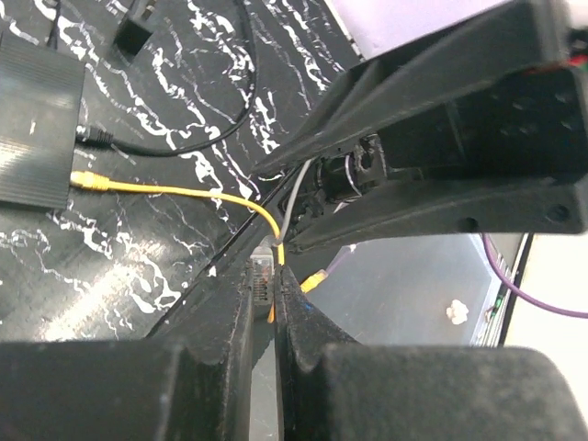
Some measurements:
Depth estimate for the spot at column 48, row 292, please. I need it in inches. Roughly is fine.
Looks like 13 in.
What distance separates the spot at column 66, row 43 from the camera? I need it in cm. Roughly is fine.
Roughly 36 cm.
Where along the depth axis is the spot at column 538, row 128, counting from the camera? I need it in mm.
Roughly 155 mm.
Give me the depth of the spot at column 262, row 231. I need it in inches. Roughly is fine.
That's 19 in.
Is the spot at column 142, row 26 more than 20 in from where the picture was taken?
no
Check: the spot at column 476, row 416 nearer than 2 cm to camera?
no
